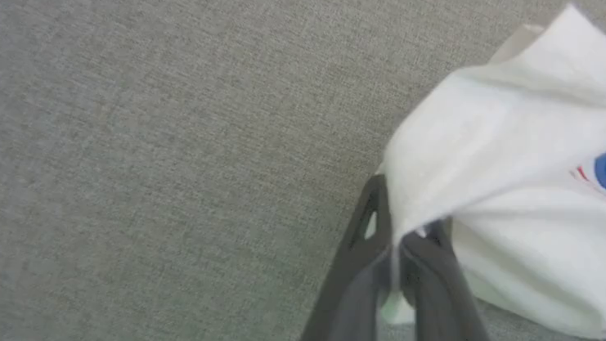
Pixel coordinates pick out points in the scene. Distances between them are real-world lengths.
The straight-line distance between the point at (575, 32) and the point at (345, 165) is 8.9 centimetres.
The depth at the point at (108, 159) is 14.7 centimetres.
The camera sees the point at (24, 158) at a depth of 14.5 centimetres.
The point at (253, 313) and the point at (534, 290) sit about 9.0 centimetres from each other.
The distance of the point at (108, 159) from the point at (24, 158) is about 2.5 centimetres.
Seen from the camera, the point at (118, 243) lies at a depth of 14.2 centimetres.
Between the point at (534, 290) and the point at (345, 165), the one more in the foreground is the point at (534, 290).
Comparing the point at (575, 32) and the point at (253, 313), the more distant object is the point at (253, 313).
